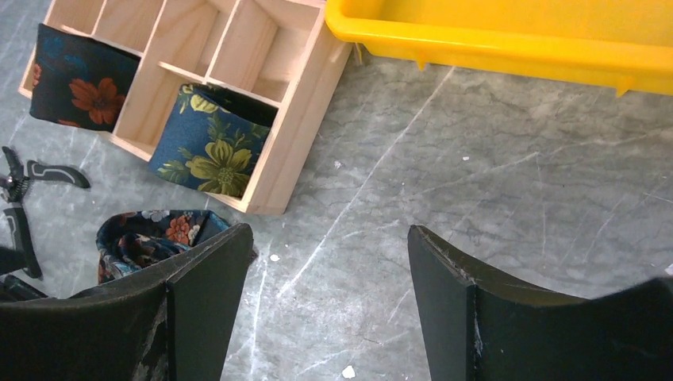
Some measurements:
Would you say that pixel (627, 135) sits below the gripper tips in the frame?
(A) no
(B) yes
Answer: (A) no
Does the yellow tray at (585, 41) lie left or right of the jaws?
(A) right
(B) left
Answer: (A) right
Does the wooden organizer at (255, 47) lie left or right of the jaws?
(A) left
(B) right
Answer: (A) left
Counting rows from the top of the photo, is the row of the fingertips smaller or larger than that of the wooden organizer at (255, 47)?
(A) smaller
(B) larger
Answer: (B) larger
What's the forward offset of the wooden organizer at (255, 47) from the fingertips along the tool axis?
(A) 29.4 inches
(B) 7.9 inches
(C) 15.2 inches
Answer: (B) 7.9 inches
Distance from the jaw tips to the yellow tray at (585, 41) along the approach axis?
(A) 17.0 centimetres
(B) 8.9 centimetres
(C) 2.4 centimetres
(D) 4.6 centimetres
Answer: (B) 8.9 centimetres
